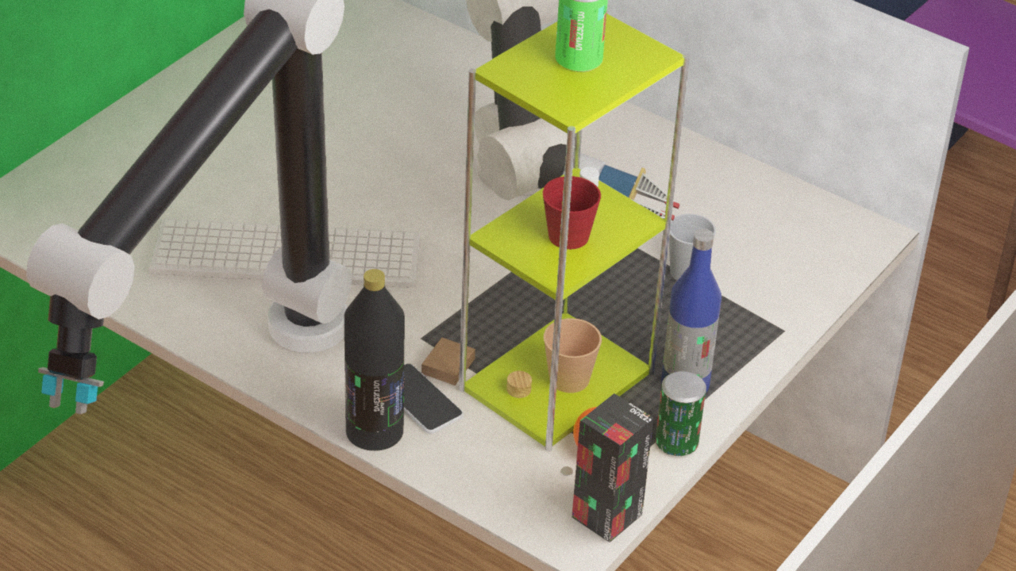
Euclidean the spot at column 281, row 329–the bottle at column 374, row 366 = 0.3 metres
real distance the cylinder at column 519, row 384 to the box at column 611, row 467 = 0.3 metres
distance from camera to the box at column 611, row 467 = 3.1 metres
the cylinder at column 519, row 384 z distance from camera = 3.4 metres
the spot at column 934, row 2 observed depth = 4.6 metres
sensor-to-spot at column 279, row 27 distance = 3.0 metres
camera range to the spot at column 205, row 331 = 3.5 metres
